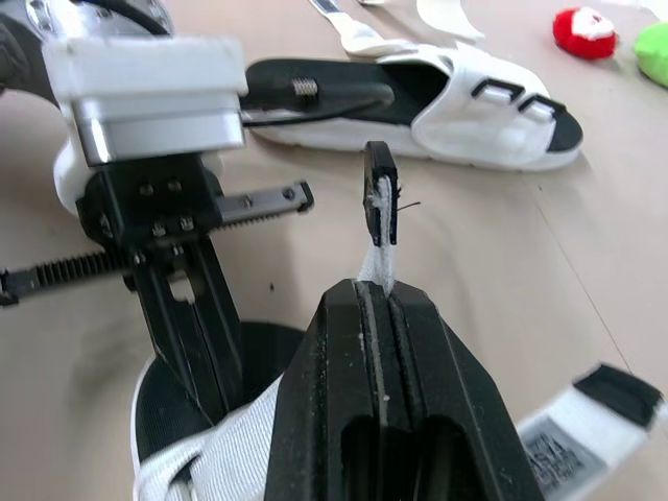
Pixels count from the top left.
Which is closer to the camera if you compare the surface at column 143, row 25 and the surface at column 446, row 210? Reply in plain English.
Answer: The surface at column 143, row 25 sits closer.
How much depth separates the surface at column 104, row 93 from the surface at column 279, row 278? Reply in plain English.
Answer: The surface at column 279, row 278 sits 4.9in further back.
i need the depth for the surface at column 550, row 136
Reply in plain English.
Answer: Approximately 11.5in.
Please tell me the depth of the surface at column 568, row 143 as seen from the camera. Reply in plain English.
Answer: Estimated at 12.6in.
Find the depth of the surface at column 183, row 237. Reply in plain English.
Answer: Its depth is about 5.9in.
